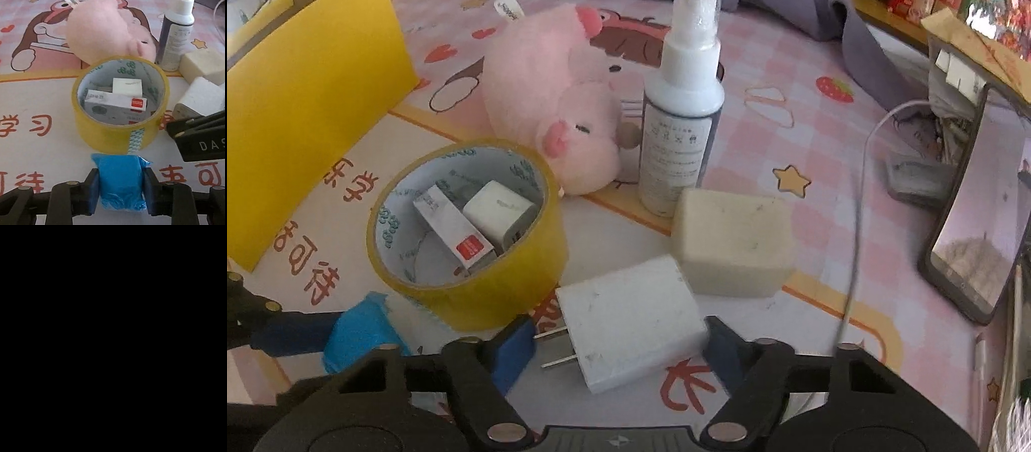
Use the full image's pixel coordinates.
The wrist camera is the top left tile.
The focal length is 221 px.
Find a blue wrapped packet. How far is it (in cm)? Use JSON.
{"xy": [120, 182], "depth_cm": 13.4}
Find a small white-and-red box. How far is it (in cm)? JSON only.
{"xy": [115, 105], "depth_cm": 18.7}
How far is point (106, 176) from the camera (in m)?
0.137
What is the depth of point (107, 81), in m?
0.211
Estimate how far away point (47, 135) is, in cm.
20.0
